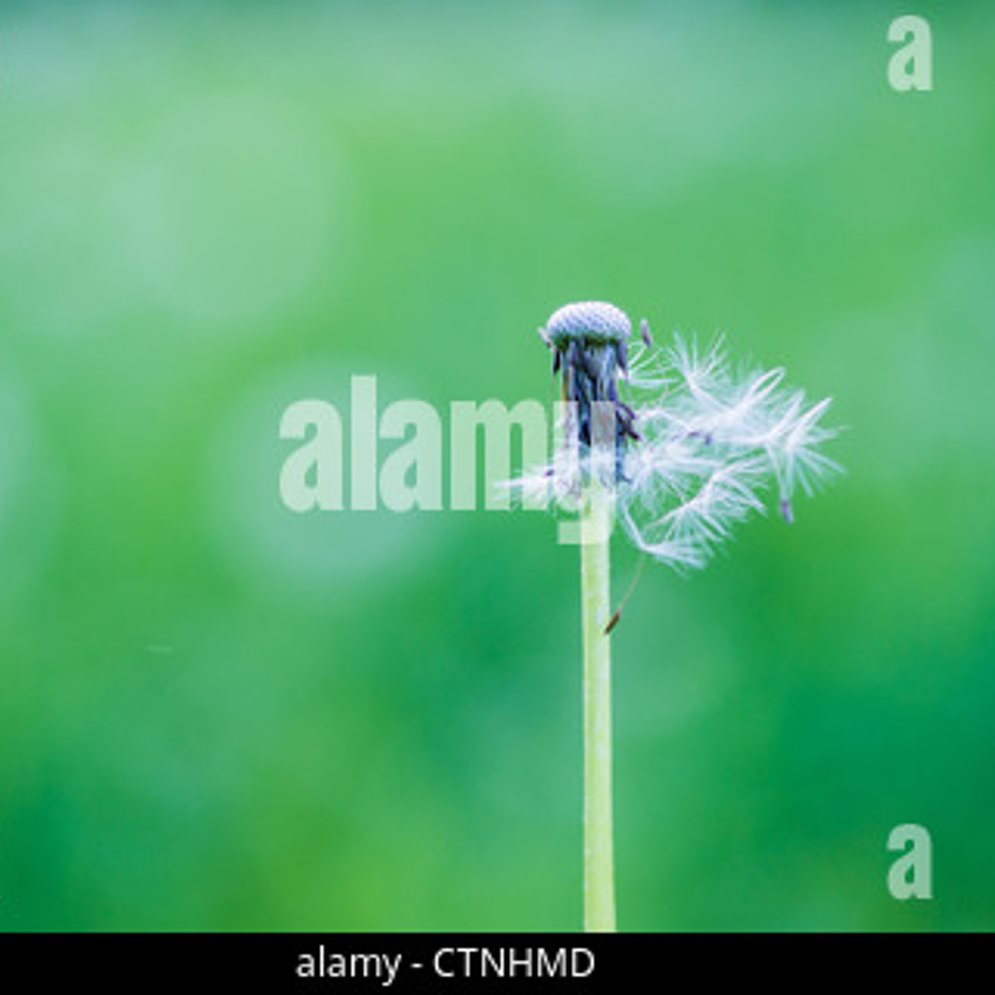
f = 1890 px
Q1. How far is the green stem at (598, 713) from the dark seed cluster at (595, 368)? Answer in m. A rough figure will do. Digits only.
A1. 0.05

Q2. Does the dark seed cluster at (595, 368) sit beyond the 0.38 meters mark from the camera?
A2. no

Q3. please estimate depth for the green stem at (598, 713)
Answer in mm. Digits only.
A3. 201

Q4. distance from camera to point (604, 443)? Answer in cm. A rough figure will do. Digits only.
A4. 23

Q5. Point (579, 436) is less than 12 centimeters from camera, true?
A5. no

